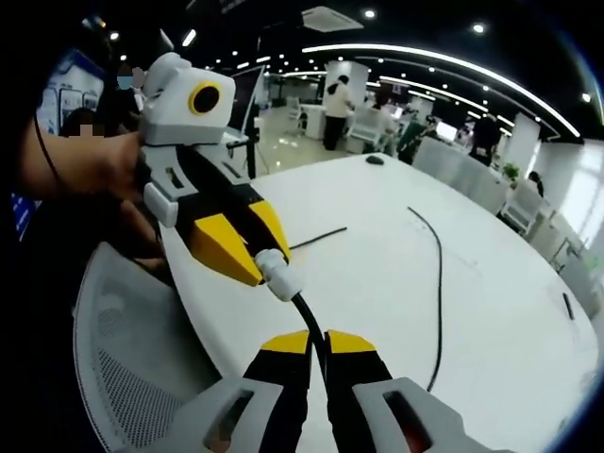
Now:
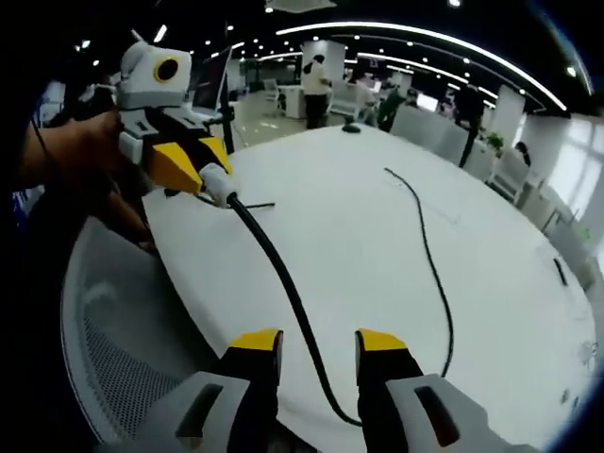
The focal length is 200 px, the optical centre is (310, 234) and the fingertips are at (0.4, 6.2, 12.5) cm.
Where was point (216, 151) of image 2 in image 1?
[270, 225]
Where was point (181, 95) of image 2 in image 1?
[221, 131]
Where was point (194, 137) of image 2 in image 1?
[244, 203]
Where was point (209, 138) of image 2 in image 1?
[259, 202]
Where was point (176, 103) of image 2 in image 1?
[213, 140]
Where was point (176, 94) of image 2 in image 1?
[214, 130]
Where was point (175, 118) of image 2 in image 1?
[214, 164]
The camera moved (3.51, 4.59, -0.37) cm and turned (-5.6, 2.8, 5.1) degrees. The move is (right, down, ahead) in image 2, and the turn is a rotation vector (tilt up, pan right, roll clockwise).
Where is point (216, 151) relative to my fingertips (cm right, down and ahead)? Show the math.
Match in image 1: (270, 225)
Lens distortion: too large to triangulate
Depth by eye ≈ 13.3 cm
Right of the camera ≈ -7.3 cm
Down from the camera ≈ -6.4 cm
Offset = (right, down, depth) − fingertips = (-7.3, -6.4, 13.3) − (0.4, 6.2, 12.5) = (-7.7, -12.6, 0.8) cm
Would the fingertips close on that exact spot? no
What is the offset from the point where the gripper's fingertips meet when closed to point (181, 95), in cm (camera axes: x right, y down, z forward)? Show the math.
Match in image 1: (221, 131)
Lens distortion: too large to triangulate
Depth by eye ≈ 14.5 cm
Right of the camera ≈ -14.3 cm
Down from the camera ≈ -15.3 cm
Offset = (right, down, depth) − fingertips = (-14.3, -15.3, 14.5) − (0.4, 6.2, 12.5) = (-14.7, -21.5, 2.0) cm
Would the fingertips close on that exact spot? no
